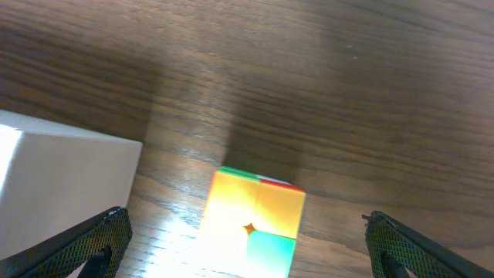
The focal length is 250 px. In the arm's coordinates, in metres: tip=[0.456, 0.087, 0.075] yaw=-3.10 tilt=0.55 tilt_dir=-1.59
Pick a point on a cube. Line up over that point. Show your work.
Cube: at (255, 220)
Spot straight below the gripper: (242, 213)
Error right in the image ≈ 0.007 m
Error up in the image ≈ -0.003 m
Image right, in the arm's axes = (cos(yaw), sin(yaw)) = (cos(-3.10), sin(-3.10)) = (-0.999, -0.042)
Image up, in the arm's axes = (-sin(yaw), cos(yaw)) = (0.042, -0.999)
Move = error right × image right + error up × image up = 0.007 × (-0.999, -0.042) + (-0.003) × (0.042, -0.999) = (-0.007, 0.003) m
New position = tip + move = (0.456, 0.087) + (-0.007, 0.003) = (0.449, 0.090) m
Distance to move = √((-0.007)² + 0.003²) = 0.008 m
Already lined up (within 0.02 m)? 0.008 < 0.02, so yes
